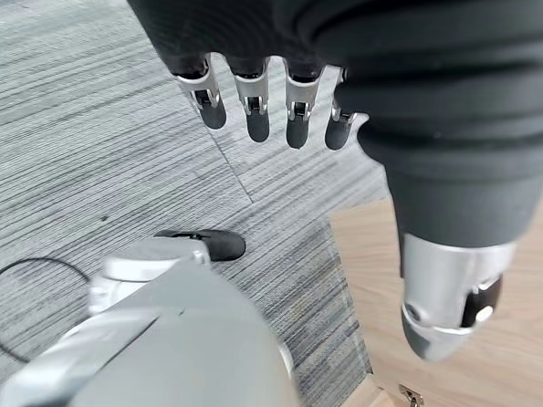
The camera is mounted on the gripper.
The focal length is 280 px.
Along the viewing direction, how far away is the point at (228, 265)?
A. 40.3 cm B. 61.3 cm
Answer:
B. 61.3 cm
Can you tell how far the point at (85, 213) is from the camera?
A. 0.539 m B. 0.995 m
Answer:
A. 0.539 m
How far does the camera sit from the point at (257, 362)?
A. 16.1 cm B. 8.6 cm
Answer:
A. 16.1 cm
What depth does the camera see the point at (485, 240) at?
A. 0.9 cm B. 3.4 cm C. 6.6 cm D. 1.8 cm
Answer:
C. 6.6 cm
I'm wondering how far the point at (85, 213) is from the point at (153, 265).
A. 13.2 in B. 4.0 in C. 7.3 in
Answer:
A. 13.2 in
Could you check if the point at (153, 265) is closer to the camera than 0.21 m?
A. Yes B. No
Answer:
B. No
